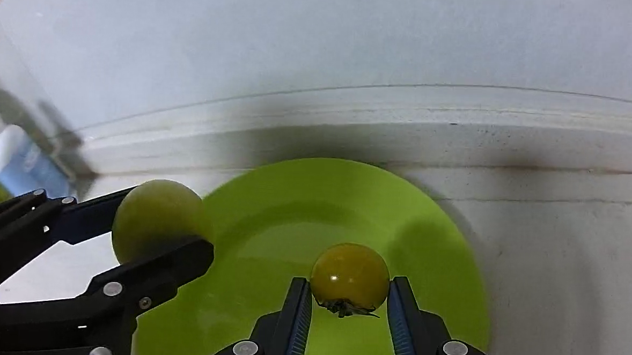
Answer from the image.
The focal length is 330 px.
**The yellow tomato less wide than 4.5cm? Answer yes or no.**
yes

